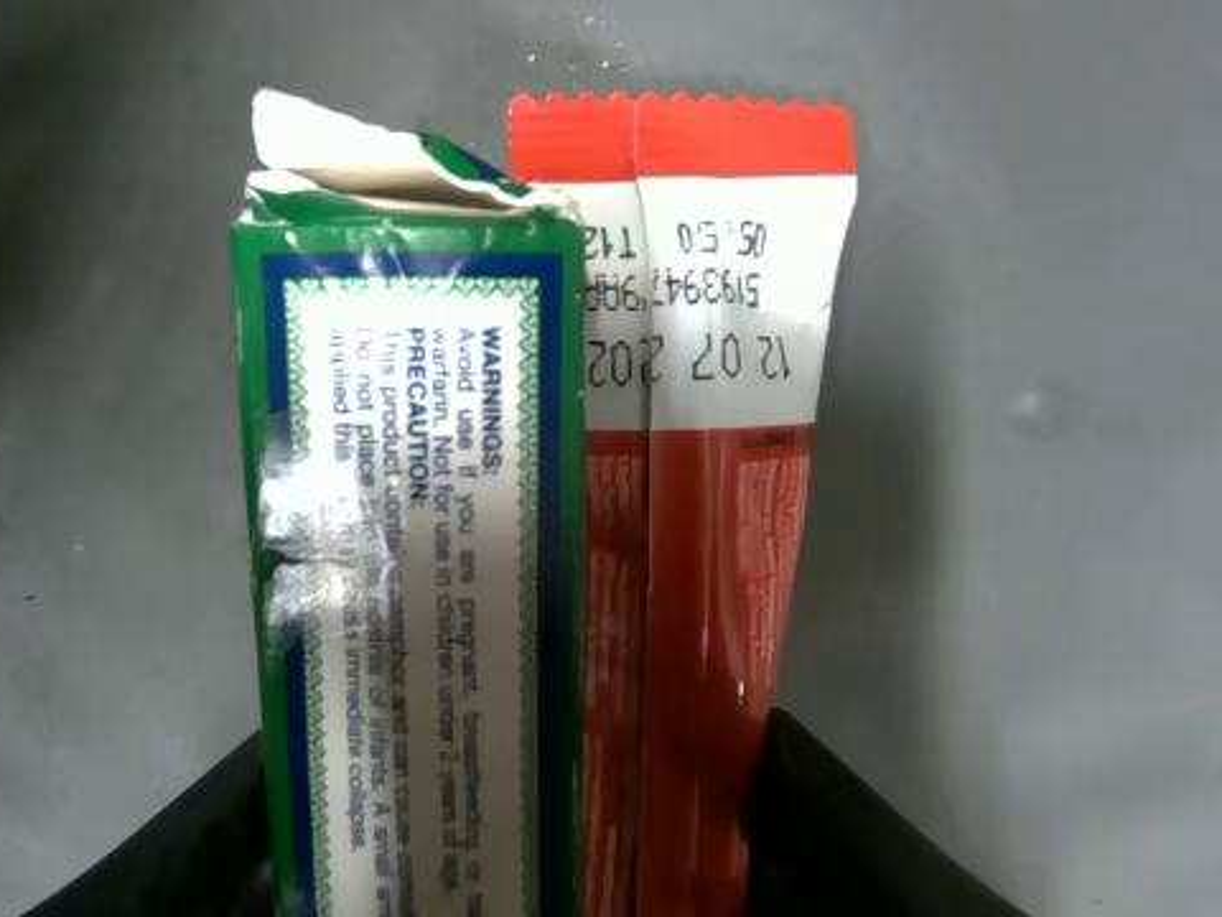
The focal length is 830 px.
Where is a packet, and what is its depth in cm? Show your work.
Pixel: (568, 131)
Edges: (571, 101), (638, 813)
Size in pixels = √((638 − 571)² + (813 − 101)²) = 715 px
Physical size ≈ 7.5 cm
Depth = focal length × physical size / size in pixels = 830 × 7.5 / 715 = 8.7 cm
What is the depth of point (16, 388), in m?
0.093
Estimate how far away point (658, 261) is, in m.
0.084
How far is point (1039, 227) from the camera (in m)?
0.091
